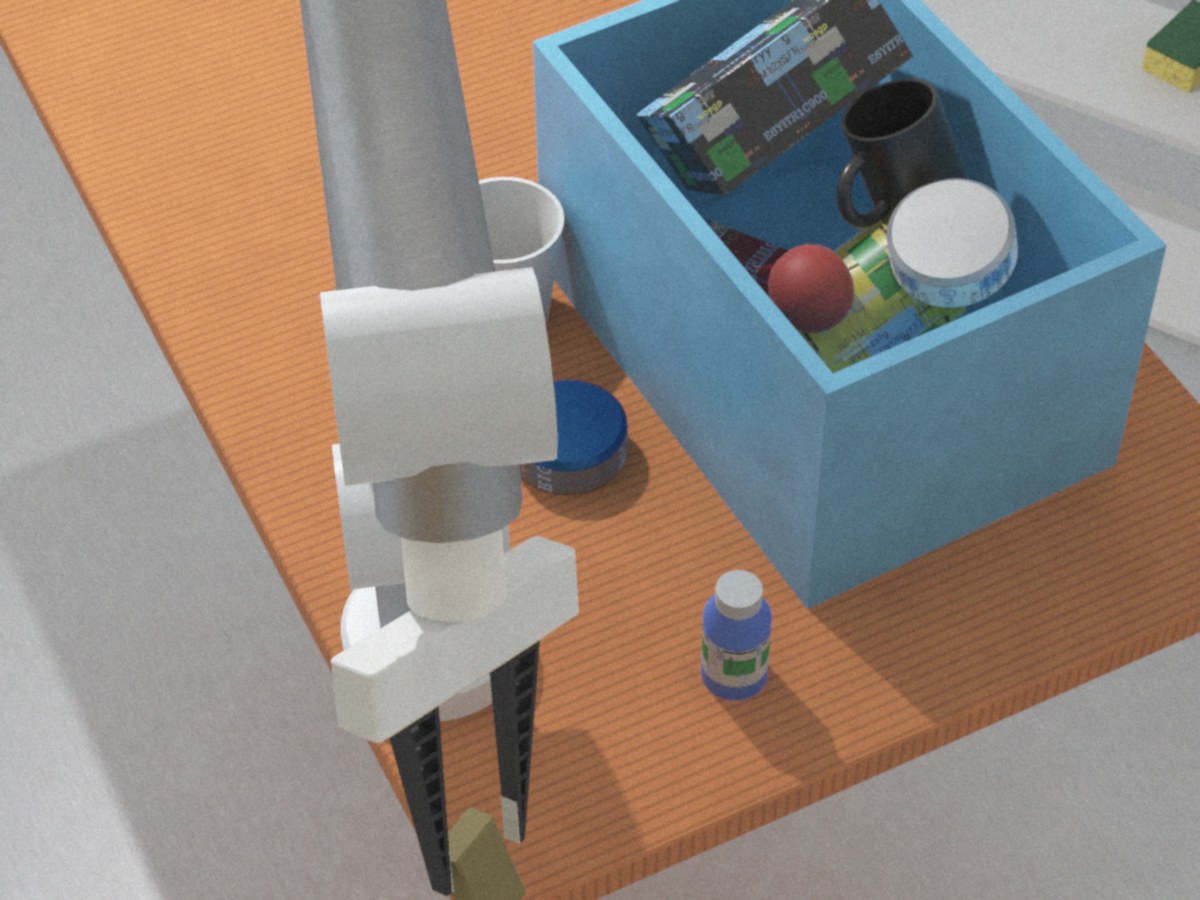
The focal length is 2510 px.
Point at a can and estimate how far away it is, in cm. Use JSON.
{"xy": [582, 441], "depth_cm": 175.7}
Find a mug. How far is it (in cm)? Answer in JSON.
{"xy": [895, 147], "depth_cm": 168.0}
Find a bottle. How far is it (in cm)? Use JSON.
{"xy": [736, 637], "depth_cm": 160.6}
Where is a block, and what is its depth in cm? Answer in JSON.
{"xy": [481, 860], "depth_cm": 129.2}
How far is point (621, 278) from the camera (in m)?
1.777
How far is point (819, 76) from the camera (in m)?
1.716
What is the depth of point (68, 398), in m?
2.885
